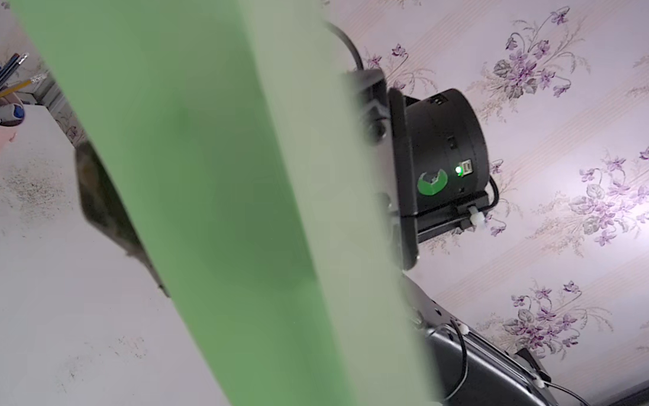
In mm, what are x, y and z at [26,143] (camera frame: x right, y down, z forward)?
(-509, -95, 617)

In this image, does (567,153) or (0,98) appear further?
(567,153)

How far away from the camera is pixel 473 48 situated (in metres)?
0.677

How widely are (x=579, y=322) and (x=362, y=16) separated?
1.912 feet

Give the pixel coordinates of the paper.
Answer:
[172,96]

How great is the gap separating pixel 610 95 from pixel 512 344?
1.273 feet

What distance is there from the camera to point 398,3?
68.2 cm

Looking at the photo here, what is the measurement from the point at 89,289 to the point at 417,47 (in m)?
0.630

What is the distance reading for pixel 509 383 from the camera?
332 millimetres

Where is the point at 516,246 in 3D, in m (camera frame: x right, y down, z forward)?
(0.306, 0.070, 0.701)

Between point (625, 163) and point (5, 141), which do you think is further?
point (625, 163)

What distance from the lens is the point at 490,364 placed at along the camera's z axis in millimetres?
321

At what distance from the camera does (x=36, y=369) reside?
0.423 m

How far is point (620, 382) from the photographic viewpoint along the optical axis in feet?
2.290

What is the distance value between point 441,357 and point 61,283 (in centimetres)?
51.3

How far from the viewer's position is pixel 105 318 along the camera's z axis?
55.2 cm

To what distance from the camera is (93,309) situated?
1.780ft
